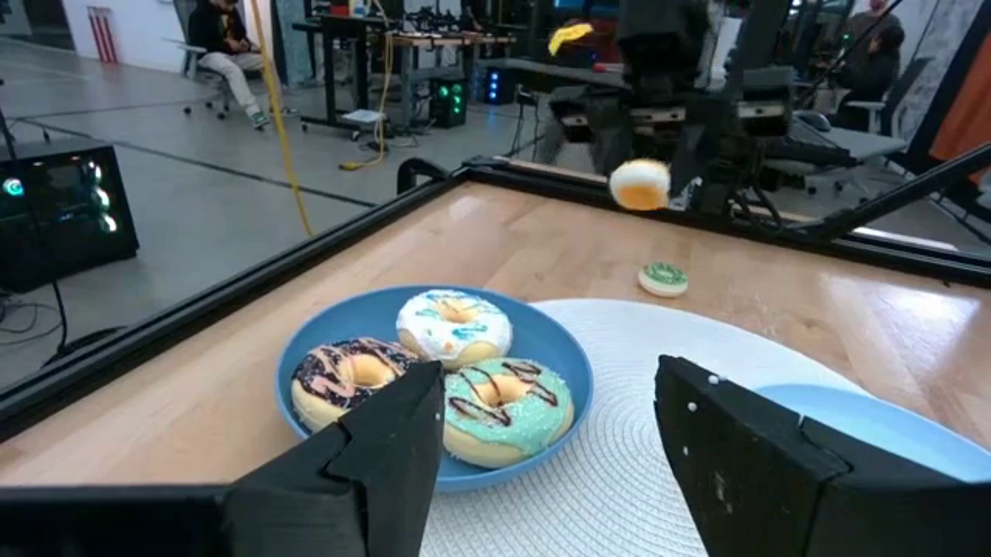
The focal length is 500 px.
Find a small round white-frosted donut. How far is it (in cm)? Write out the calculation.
Position in the image: (641, 177)
Endpoints: (609, 184), (669, 184)
Span in the image = 669 − 609 = 60 px
True span ≈ 4.3 cm
Depth = focal length × true span / span in the image = 500 × 4.3 / 60 = 35.8 cm
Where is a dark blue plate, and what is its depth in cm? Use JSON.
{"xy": [363, 316], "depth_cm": 38.8}
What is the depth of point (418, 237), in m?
0.603
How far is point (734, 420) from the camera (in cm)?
7.4
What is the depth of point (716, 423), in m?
0.080
